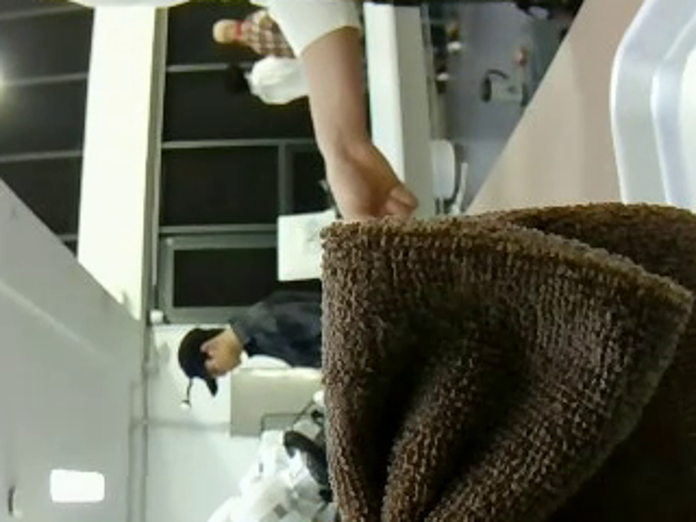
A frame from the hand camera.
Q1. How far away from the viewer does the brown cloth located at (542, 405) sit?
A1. Looks like 4.7 in.

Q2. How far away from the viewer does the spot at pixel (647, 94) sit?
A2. Looks like 19.7 in.

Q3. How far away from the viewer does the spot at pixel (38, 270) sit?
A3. Looks like 163.1 in.

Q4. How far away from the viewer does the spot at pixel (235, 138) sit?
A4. Looks like 266.4 in.

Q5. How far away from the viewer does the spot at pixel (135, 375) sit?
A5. Looks like 231.6 in.

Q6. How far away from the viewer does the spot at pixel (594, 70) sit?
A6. Looks like 23.8 in.

